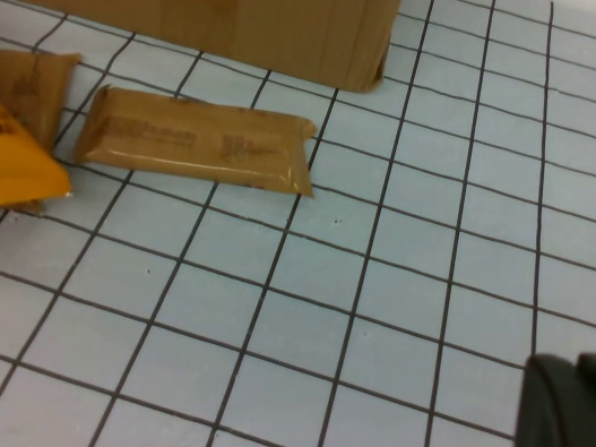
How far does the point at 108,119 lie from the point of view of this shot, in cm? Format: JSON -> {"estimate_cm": 39.6}
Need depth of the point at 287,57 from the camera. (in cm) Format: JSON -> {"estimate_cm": 45.3}
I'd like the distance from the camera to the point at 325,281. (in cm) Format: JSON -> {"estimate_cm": 37.1}
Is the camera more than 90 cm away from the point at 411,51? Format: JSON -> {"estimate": false}
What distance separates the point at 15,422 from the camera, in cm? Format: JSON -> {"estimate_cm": 30.4}
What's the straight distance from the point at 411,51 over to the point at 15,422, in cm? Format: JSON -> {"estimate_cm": 35.9}
